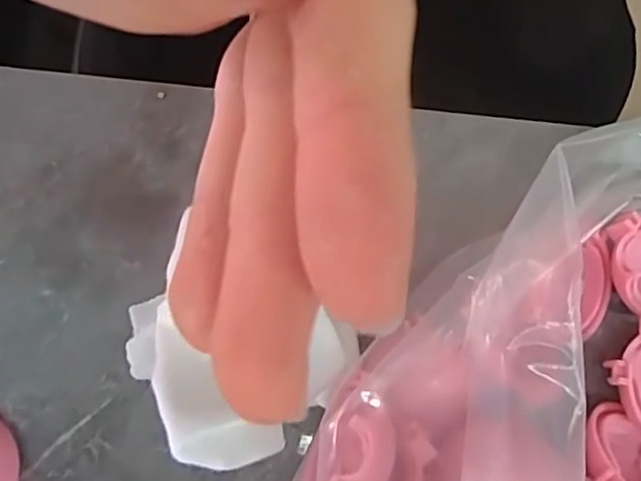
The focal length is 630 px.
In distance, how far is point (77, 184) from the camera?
0.597 ft

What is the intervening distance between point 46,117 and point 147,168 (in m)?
0.03

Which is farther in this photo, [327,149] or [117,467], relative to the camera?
[117,467]

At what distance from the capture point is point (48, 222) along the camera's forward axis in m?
0.18

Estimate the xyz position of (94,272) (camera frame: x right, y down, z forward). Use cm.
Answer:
(-6.0, 0.7, 17.9)

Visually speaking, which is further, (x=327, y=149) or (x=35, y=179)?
(x=35, y=179)

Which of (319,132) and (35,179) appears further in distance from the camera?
(35,179)

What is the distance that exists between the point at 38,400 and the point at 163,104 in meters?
0.09

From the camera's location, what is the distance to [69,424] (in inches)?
6.87

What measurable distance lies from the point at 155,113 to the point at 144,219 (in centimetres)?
3.1

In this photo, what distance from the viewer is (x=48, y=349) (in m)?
0.18

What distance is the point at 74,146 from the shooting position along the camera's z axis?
18.4 cm

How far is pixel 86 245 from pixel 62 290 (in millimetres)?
13

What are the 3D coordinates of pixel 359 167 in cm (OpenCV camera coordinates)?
(0.5, -0.9, 7.2)

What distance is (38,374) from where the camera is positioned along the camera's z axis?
0.578 ft

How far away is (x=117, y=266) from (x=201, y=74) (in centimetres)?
20.2

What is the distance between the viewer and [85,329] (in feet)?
0.58

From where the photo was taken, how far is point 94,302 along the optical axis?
0.18 m

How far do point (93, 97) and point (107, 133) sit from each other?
0.47 inches

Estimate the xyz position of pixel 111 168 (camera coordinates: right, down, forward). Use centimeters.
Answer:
(-5.8, -2.1, 18.2)

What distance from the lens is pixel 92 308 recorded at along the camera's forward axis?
178mm
